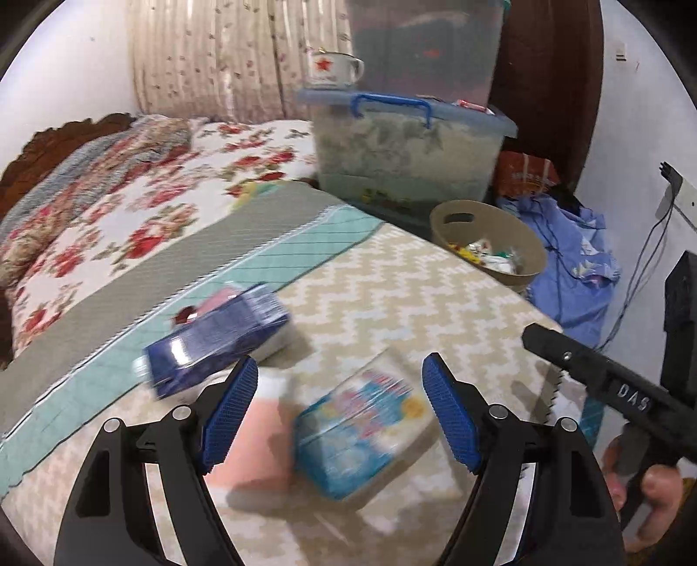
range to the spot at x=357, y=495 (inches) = 5.6
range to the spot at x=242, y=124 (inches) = 48.8
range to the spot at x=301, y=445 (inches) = 5.5
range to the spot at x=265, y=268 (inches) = 12.4
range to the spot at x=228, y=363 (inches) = 6.9
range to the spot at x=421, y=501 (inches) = 5.4
